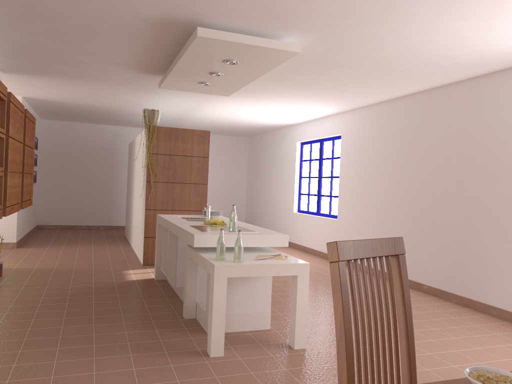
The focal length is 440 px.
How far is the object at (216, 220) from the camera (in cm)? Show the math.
Opposite edges: (207, 221), (223, 220)
Actual size ≈ 15.5 cm
Size in the image = √((223 − 207)² + (221 − 220)²) = 16 px
Depth = focal length × actual size ÷ size in the image = 440 × 15.5 ÷ 16 = 426.2 cm
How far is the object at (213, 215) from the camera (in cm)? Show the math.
Opposite edges: (203, 216), (222, 214)
Actual size ≈ 23.3 cm
Size in the image = √((222 − 203)² + (216 − 214)²) = 19 px
Depth = focal length × actual size ÷ size in the image = 440 × 23.3 ÷ 19 = 539.6 cm
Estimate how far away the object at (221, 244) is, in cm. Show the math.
Opposite edges: (222, 228), (220, 260)
Actual size ≈ 23.8 cm
Size in the image = √((222 − 220)² + (260 − 228)²) = 32 px
Depth = focal length × actual size ÷ size in the image = 440 × 23.8 ÷ 32 = 327.2 cm
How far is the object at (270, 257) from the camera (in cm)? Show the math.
Opposite edges: (256, 257), (288, 257)
Actual size ≈ 25.1 cm
Size in the image = 288 − 256 = 32 px
Depth = focal length × actual size ÷ size in the image = 440 × 25.1 ÷ 32 = 345.1 cm
